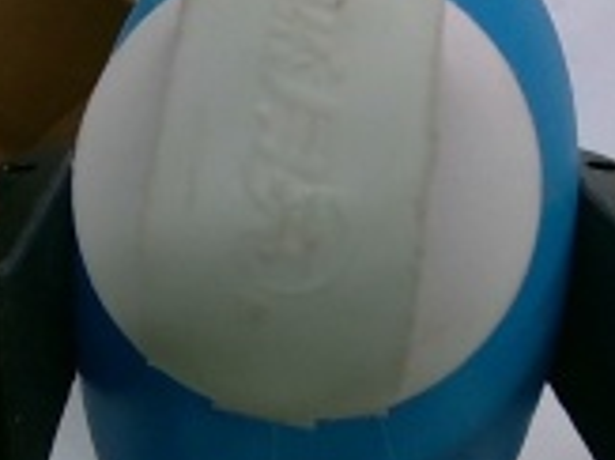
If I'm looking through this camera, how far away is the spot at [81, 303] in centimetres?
approx. 9.3 cm

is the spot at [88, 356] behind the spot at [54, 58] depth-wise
no

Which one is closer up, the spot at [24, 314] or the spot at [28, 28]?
the spot at [24, 314]

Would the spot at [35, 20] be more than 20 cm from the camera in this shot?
yes

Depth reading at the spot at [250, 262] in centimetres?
approx. 7.1 cm

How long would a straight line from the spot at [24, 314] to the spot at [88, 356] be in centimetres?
approx. 1.5 cm

